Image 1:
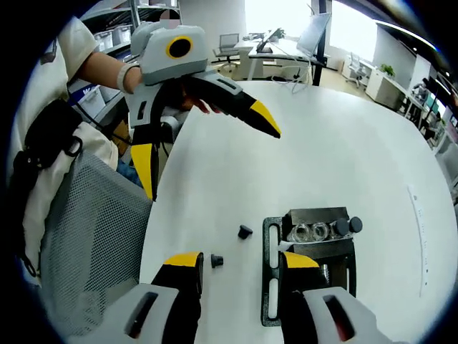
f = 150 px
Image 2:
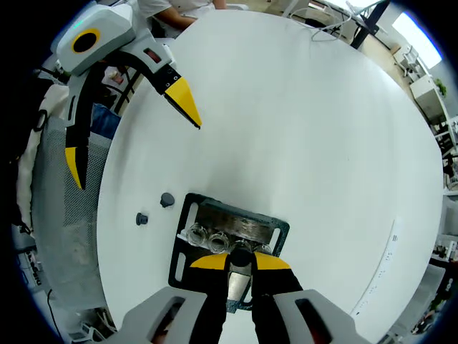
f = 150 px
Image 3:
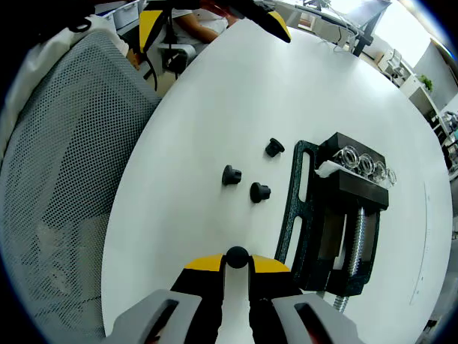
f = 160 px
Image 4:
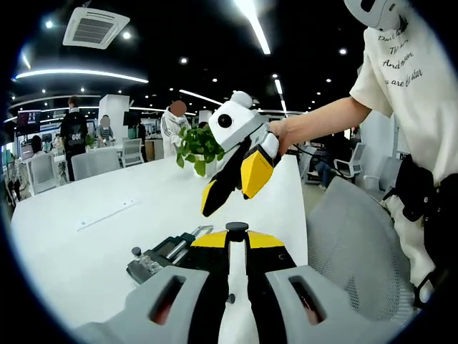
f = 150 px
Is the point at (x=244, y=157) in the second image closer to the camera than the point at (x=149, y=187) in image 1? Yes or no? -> No.
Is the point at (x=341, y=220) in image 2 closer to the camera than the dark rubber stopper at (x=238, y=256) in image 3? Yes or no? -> No.
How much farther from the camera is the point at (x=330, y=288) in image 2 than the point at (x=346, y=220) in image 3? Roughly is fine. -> 6 cm.
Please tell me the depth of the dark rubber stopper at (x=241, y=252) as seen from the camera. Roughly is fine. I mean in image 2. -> Around 12 cm.
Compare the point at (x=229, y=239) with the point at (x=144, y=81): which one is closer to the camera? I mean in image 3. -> The point at (x=229, y=239).
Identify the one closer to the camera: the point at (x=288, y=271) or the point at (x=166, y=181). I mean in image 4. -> The point at (x=288, y=271).
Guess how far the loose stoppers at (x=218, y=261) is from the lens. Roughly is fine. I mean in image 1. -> Around 17 cm.
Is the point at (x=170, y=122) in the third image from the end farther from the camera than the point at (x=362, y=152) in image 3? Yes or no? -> Yes.
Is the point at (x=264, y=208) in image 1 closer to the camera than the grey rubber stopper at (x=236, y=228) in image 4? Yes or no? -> No.
